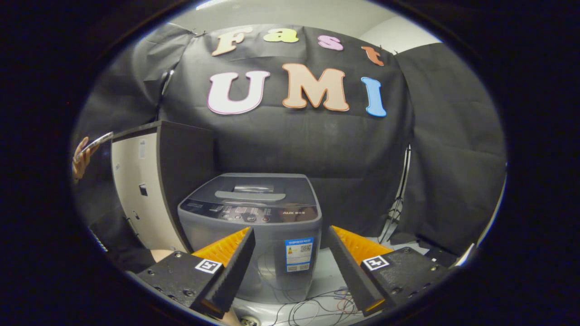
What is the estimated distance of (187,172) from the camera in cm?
38.5

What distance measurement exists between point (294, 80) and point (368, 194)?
2.719ft

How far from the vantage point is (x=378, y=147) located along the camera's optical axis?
29.22 inches

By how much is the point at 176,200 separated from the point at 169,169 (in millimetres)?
102

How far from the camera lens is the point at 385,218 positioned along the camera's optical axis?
2.898ft

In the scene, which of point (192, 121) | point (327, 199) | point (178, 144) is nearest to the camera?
point (178, 144)

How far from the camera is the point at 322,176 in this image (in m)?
0.726

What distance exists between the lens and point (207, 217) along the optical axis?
11.29 inches

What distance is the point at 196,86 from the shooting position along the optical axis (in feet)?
1.649

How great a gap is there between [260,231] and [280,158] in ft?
1.472

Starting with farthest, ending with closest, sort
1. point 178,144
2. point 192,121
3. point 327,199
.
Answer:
point 327,199 > point 192,121 > point 178,144

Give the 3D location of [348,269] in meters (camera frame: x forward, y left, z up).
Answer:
(0.078, -0.040, -0.083)

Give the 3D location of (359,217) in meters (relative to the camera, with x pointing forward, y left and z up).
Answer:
(0.825, -0.421, -0.352)

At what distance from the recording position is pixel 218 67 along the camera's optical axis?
512mm

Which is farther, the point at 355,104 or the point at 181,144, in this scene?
the point at 355,104

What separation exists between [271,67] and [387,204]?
120.0 cm

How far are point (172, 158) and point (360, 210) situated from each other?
37.98 inches

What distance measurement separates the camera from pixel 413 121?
2.643 ft

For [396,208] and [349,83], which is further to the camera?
[396,208]

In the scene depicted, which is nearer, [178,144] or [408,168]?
[178,144]

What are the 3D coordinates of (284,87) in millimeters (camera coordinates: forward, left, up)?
(613, 39, 448)

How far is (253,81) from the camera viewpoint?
1.896 ft

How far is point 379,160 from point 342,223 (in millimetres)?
482
